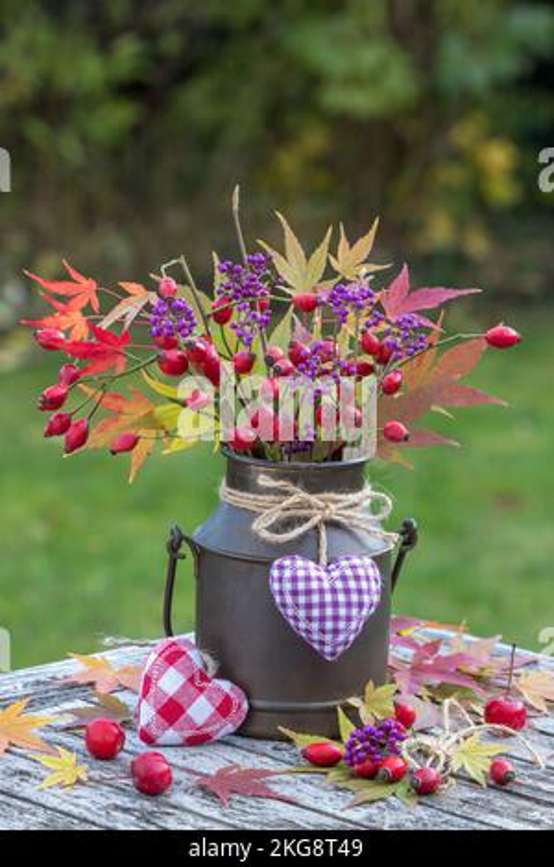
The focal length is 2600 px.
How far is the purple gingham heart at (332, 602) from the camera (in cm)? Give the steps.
Edges: (268, 587), (382, 587)
Real size: about 6.5 cm
Apparent size = 382 - 268 = 114 px
Depth = focal length * real size / apparent size = 2600 * 6.5 / 114 = 148.2 cm
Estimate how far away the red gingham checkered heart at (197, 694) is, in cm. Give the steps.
Edges: (137, 701), (248, 701)
Real size: about 6.5 cm
Apparent size = 248 - 137 = 111 px
Depth = focal length * real size / apparent size = 2600 * 6.5 / 111 = 152.3 cm
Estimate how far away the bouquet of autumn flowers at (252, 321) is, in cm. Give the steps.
Edges: (58, 377), (518, 339)
Real size: about 27.0 cm
Apparent size = sqrt((518 - 58)^2 + (377 - 339)^2) = 462 px
Depth = focal length * real size / apparent size = 2600 * 27.0 / 462 = 151.9 cm
